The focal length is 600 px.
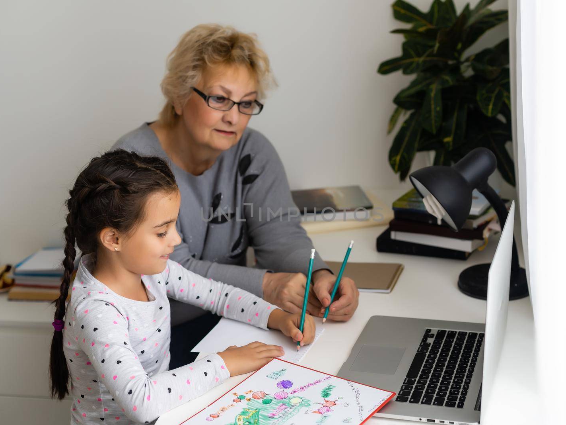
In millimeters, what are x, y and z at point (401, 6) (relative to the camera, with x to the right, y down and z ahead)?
(383, -666, 1941)

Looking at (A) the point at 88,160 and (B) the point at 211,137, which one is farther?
(A) the point at 88,160

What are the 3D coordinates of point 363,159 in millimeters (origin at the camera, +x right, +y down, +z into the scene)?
(292, -191, 2170)

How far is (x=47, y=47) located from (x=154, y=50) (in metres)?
0.36

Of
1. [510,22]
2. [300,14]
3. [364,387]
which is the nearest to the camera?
[364,387]

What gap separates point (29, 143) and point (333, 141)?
3.56 ft

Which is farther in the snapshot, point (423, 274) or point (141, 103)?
point (141, 103)

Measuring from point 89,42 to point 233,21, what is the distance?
0.49 metres

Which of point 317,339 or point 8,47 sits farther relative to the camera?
point 8,47

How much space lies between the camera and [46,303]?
1915 millimetres

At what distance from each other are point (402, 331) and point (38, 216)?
1.54 m

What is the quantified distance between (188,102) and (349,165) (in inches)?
31.6

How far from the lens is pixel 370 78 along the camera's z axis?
2.08 meters

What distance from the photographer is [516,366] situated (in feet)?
3.52

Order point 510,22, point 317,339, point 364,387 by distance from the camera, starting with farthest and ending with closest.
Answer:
point 510,22 → point 317,339 → point 364,387

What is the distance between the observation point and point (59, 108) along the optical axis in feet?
6.97

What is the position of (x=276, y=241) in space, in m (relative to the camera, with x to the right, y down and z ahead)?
(-0.02, 0.08, 1.66)

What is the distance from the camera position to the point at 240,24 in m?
2.06

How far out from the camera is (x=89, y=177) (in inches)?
44.2

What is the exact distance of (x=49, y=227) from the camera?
2232mm

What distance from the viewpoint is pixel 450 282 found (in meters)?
1.45

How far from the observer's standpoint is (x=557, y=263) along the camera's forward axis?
0.98 m

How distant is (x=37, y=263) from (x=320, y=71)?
3.82ft
